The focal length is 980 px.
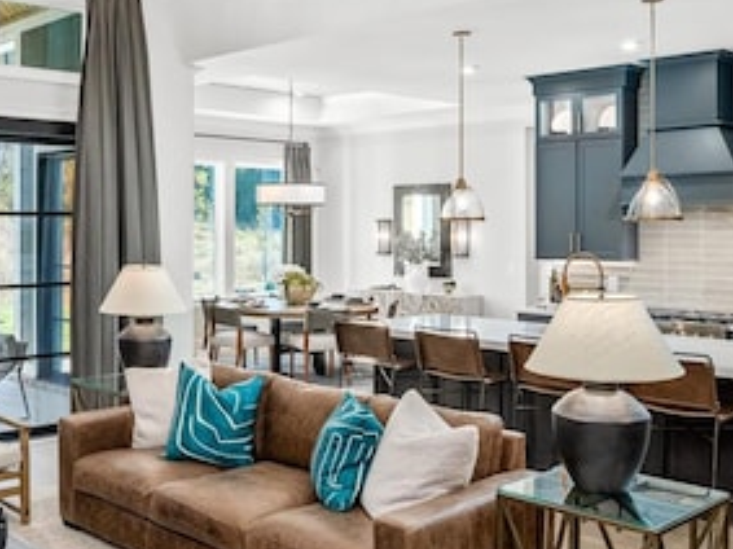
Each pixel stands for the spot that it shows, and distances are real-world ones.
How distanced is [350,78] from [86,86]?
2656 mm

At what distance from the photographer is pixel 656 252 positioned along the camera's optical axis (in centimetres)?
822

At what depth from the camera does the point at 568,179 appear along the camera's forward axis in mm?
8435

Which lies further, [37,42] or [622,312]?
[37,42]

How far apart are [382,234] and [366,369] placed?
2.72 meters

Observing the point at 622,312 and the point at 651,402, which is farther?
the point at 651,402

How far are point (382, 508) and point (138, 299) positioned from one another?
2.56 meters

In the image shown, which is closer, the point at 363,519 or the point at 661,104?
the point at 363,519

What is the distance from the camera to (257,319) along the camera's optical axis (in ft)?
31.1

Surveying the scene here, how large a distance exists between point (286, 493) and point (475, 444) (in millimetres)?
865

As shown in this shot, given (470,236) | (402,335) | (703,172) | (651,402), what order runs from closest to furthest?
1. (651,402)
2. (402,335)
3. (703,172)
4. (470,236)

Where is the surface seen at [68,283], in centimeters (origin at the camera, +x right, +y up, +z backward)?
(-215, -7, -694)

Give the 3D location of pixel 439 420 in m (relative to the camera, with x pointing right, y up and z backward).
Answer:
(0.27, -0.55, -3.83)

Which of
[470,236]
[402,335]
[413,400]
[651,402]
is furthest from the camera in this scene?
[470,236]

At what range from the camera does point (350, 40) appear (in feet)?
22.1

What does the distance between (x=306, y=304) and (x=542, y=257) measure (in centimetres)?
209

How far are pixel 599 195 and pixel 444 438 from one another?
16.5ft

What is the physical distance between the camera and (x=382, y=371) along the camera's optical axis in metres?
6.52

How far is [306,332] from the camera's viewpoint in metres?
8.64

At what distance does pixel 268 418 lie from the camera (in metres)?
4.67

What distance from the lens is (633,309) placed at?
3.35 metres

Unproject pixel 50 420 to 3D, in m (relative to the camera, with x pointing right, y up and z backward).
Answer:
(-2.26, -1.04, -6.92)

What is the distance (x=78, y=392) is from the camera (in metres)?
6.43
